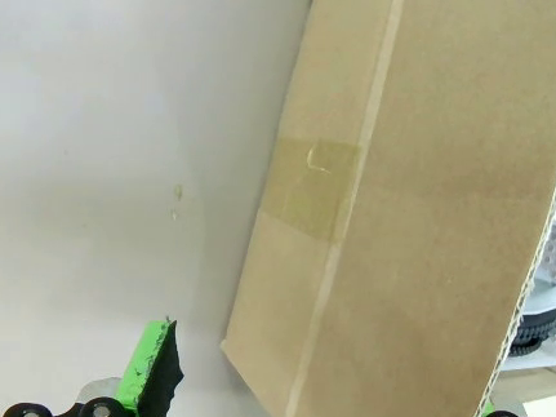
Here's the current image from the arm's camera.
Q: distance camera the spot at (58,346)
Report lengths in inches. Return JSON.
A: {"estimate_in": 10.7}
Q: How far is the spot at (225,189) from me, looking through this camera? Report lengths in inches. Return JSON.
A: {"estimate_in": 11.9}
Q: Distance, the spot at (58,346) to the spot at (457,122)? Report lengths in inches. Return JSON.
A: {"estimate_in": 10.5}
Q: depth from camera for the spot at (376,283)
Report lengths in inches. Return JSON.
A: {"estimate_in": 6.2}
